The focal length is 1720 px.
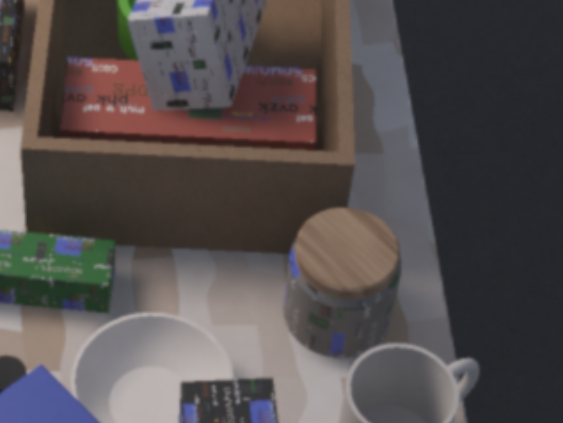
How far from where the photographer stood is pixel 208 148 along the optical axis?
1.339 meters

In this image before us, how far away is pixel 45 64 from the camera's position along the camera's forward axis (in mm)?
1380

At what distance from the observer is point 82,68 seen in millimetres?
1432

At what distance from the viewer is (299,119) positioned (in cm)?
142.1

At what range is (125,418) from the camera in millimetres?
1319

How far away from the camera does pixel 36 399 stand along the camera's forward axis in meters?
1.222

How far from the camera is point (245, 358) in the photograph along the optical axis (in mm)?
1366
